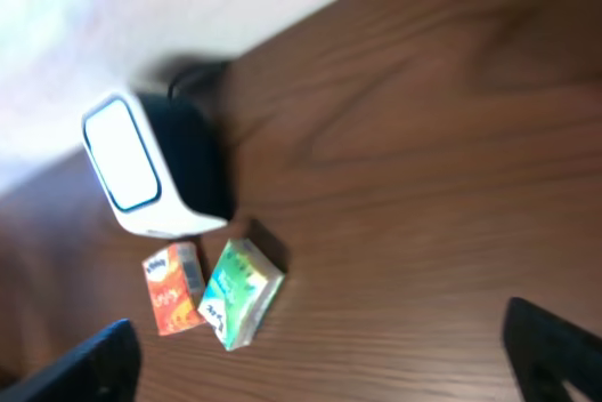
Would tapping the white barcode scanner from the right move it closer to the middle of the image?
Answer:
No
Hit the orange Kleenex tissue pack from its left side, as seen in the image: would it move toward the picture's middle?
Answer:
Yes
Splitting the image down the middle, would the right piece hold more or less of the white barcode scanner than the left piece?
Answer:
Less
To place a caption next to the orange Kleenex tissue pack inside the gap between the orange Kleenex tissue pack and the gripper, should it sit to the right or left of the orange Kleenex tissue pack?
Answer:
Right
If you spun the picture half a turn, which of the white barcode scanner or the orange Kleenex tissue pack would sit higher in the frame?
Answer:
The orange Kleenex tissue pack
